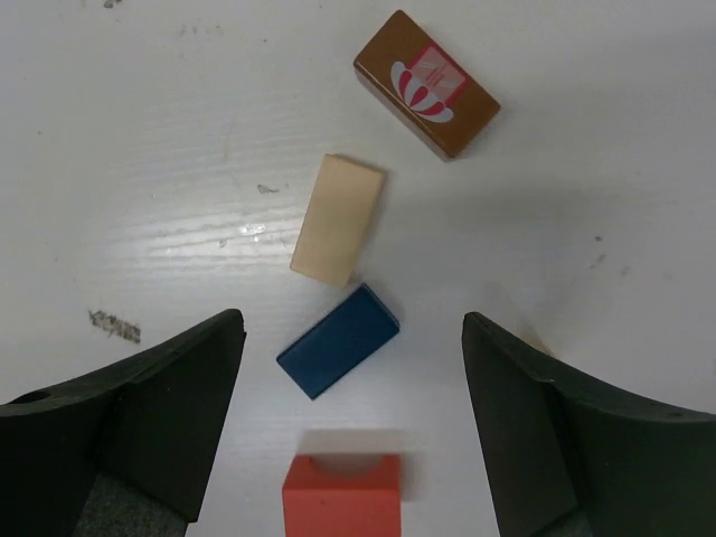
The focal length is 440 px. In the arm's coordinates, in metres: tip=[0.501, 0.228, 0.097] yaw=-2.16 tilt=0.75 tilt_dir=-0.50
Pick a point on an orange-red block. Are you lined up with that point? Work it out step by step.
Orange-red block: pixel (327, 503)
Where the gripper would land if lowered straight down: (368, 287)
Offset right in the image ≈ -0.018 m
Offset up in the image ≈ -0.107 m
Image right, in the arm's axes = (cos(yaw), sin(yaw)) = (cos(-2.16), sin(-2.16)) = (-0.556, -0.831)
Image up, in the arm's axes = (-sin(yaw), cos(yaw)) = (0.831, -0.556)
Move = offset right × image right + offset up × image up = -0.018 × (-0.556, -0.831) + (-0.107) × (0.831, -0.556) = (-0.079, 0.074) m
Target = tip + move = (0.501, 0.228) + (-0.079, 0.074) = (0.422, 0.302) m
Distance to move = √((-0.079)² + 0.074²) = 0.108 m
Lined up (within 0.02 m)? 0.108 ≥ 0.02, so no
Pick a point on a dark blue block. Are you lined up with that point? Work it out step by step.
Dark blue block: pixel (361, 324)
Where the gripper would land if lowered straight down: (368, 287)
Offset right in the image ≈ -0.003 m
Offset up in the image ≈ -0.019 m
Image right, in the arm's axes = (cos(yaw), sin(yaw)) = (cos(-2.16), sin(-2.16)) = (-0.556, -0.831)
Image up, in the arm's axes = (-sin(yaw), cos(yaw)) = (0.831, -0.556)
Move = offset right × image right + offset up × image up = -0.003 × (-0.556, -0.831) + (-0.019) × (0.831, -0.556) = (-0.014, 0.013) m
Target = tip + move = (0.501, 0.228) + (-0.014, 0.013) = (0.487, 0.241) m
Distance to move = √((-0.014)² + 0.013²) = 0.019 m
Lined up (within 0.02 m)? 0.019 < 0.02, so yes
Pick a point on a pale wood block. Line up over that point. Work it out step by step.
Pale wood block: pixel (347, 190)
Where the gripper would land if lowered straight down: (368, 287)
Offset right in the image ≈ -0.009 m
Offset up in the image ≈ 0.047 m
Image right, in the arm's axes = (cos(yaw), sin(yaw)) = (cos(-2.16), sin(-2.16)) = (-0.556, -0.831)
Image up, in the arm's axes = (-sin(yaw), cos(yaw)) = (0.831, -0.556)
Move = offset right × image right + offset up × image up = -0.009 × (-0.556, -0.831) + 0.047 × (0.831, -0.556) = (0.044, -0.019) m
Target = tip + move = (0.501, 0.228) + (0.044, -0.019) = (0.545, 0.209) m
Distance to move = √(0.044² + (-0.019)²) = 0.048 m
Already lined up (within 0.02 m)? 0.048 ≥ 0.02, so no
